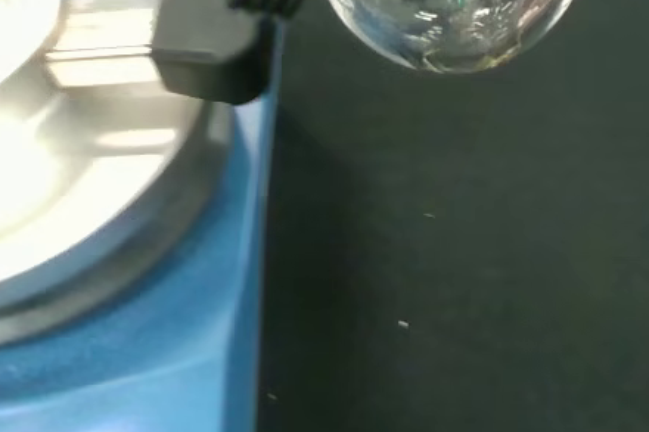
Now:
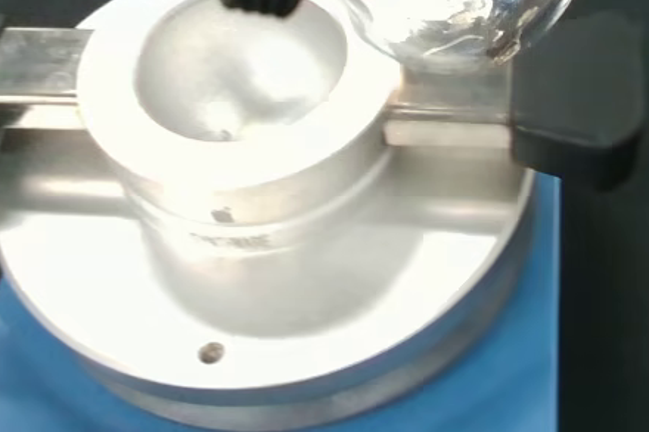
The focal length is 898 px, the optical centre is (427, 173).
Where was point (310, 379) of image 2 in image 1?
out of view
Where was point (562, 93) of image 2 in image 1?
[196, 22]
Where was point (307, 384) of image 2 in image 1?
out of view
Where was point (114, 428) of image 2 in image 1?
out of view
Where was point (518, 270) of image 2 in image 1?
[206, 193]
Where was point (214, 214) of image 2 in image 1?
out of view
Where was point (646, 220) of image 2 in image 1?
[382, 162]
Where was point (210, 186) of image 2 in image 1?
out of view
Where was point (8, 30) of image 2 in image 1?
out of view
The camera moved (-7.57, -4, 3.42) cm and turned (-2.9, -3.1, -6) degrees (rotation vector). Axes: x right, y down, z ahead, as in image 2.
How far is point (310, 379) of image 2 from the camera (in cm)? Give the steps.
Same point in image 1: out of view, so can't triangulate
Depth ≈ 20.5 cm
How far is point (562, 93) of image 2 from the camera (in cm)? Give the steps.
Same point in image 1: (196, 22)
Lens distortion: small
With the camera's turn undone = (196, 22) rotated by (2.9, 3.1, 6) degrees = (264, -44)
Shift in x = 264 - 562 = -298 px
Pixels from centre = 264 - 427 = -163 px
Depth = (focal length × move right - pixels from centre × move ahead) / shift = (898 × (-7.57) - (-163) × 3.42) / (-298) = (-6797.86 - (-557.46)) / (-298) = -6240.4 / (-298) = 20.9 cm
